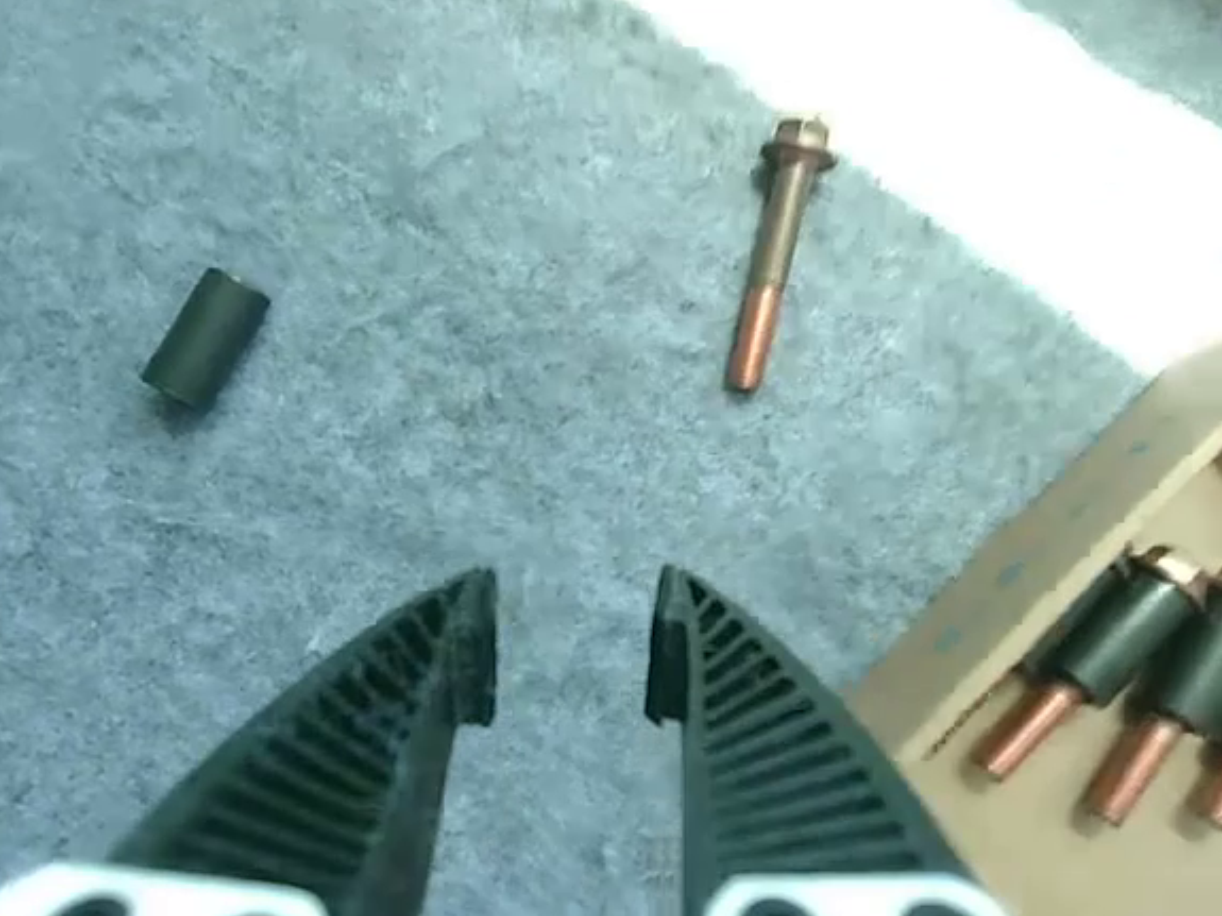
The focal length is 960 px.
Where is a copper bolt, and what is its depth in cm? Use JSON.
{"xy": [774, 251], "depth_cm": 25.4}
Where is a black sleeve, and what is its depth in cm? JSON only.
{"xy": [207, 336], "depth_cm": 23.8}
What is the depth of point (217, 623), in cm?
24.2
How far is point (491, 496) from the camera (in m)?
0.25
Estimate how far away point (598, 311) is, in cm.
25.9
